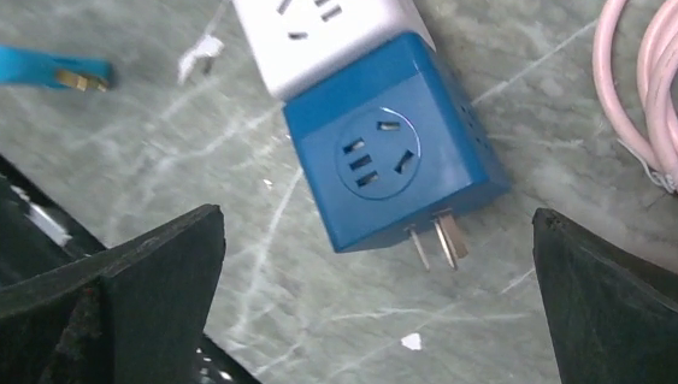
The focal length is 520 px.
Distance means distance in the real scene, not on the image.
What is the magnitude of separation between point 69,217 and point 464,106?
23.8cm

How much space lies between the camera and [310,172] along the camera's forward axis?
0.188m

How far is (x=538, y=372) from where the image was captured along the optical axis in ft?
0.766

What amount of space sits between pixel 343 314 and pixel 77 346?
18.3cm

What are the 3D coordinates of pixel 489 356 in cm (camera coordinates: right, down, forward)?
(7.0, 7.6, 24.0)

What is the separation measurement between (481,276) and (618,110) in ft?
0.307

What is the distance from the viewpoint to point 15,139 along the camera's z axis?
12.58 inches

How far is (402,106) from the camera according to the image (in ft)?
0.565

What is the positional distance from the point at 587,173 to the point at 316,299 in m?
0.142

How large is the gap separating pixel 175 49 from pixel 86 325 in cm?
21.0

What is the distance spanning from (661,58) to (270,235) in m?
0.192

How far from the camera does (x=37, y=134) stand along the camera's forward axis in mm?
313

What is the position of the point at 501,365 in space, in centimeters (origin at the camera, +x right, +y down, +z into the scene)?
(7.5, 7.9, 23.9)

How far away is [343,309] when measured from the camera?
0.262m

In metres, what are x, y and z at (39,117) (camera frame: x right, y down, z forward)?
(-0.168, -0.043, 0.311)

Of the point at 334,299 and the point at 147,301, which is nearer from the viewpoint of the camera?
the point at 147,301

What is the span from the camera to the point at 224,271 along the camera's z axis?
28.3 centimetres

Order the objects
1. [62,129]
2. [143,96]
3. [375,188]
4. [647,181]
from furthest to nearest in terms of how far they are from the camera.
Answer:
[62,129]
[143,96]
[647,181]
[375,188]

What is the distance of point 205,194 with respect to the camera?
28.0 centimetres

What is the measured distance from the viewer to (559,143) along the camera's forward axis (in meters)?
0.214

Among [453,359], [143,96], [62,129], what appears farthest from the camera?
[62,129]

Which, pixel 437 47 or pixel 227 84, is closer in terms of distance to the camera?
pixel 437 47

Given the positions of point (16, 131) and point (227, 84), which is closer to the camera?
point (227, 84)
